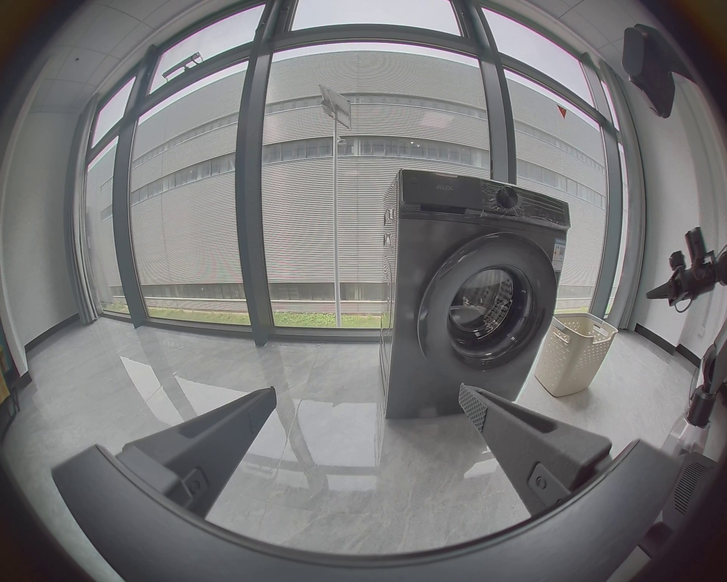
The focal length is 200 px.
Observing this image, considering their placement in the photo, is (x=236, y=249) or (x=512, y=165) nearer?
(x=512, y=165)

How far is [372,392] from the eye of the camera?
80.9cm

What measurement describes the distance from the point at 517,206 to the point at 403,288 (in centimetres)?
38.5

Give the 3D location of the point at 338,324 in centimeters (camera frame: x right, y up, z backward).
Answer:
(-15.4, -21.3, -124.0)

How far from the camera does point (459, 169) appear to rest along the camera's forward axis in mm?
954

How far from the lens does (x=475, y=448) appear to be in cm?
50.7

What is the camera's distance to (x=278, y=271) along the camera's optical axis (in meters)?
1.150

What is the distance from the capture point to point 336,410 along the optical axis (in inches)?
27.89

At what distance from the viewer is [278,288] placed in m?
1.184

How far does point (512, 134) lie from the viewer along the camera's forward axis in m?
0.740

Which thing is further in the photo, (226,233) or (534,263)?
(226,233)

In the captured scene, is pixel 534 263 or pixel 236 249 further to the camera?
pixel 236 249

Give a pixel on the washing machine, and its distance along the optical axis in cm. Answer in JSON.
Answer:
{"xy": [473, 296], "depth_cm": 56.7}

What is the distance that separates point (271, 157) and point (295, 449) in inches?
55.34

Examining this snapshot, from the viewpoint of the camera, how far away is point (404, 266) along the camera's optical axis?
0.479 m

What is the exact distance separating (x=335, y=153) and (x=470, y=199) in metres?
0.840

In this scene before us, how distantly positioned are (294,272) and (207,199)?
2.527ft

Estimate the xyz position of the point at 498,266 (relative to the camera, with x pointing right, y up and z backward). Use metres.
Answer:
(0.380, 0.067, -0.480)

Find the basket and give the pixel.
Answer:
(573, 357)
